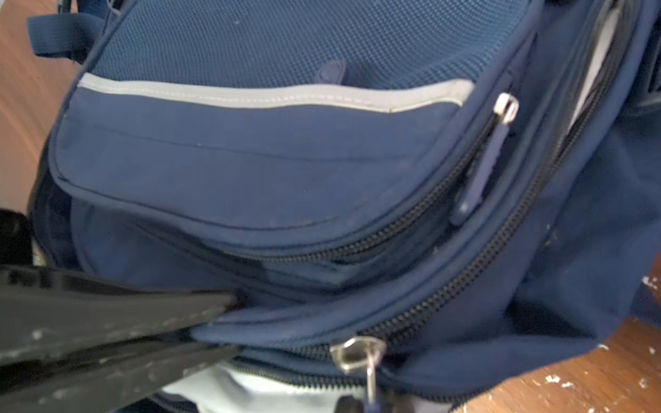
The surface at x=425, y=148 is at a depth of 10 cm.
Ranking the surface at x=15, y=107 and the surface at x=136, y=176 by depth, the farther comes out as the surface at x=15, y=107.
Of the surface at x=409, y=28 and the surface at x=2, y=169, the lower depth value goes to the surface at x=409, y=28.
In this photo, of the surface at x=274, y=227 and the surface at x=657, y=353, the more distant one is the surface at x=657, y=353.
